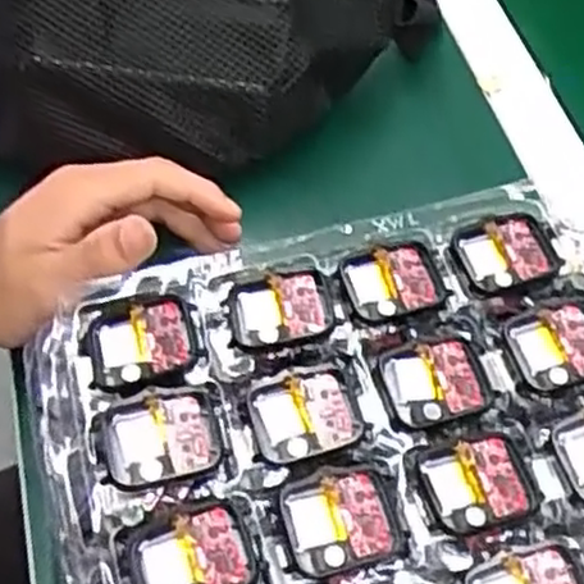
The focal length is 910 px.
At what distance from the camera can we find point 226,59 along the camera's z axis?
0.469 m

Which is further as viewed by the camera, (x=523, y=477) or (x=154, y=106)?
(x=154, y=106)

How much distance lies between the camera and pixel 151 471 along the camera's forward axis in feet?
1.141

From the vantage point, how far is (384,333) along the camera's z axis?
15.28 inches

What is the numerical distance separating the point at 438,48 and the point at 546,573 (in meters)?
0.341

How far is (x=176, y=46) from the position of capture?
0.467 m

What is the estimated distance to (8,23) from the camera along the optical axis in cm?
45.9

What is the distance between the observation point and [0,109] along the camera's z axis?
484mm

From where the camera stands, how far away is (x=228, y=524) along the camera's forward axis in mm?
332

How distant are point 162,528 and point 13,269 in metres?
0.144

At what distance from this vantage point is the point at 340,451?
35.2 cm

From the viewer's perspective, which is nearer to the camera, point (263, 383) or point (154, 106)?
point (263, 383)

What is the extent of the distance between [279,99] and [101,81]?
91 millimetres

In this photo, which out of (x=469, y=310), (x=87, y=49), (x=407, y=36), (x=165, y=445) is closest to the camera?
(x=165, y=445)

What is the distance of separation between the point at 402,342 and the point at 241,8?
20.4cm

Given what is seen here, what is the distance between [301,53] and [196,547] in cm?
26.7

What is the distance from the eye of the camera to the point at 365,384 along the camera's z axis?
0.371 meters

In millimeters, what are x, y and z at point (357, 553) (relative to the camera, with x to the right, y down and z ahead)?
(24, 97, 334)

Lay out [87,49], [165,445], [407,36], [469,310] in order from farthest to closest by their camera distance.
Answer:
[407,36] > [87,49] > [469,310] > [165,445]

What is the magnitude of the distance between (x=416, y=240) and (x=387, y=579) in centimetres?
15.1

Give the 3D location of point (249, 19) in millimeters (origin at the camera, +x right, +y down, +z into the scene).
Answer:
(-22, -142, 474)

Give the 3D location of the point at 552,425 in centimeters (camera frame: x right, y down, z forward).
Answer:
(10.6, 5.4, 36.3)

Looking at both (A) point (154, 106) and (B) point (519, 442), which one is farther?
(A) point (154, 106)
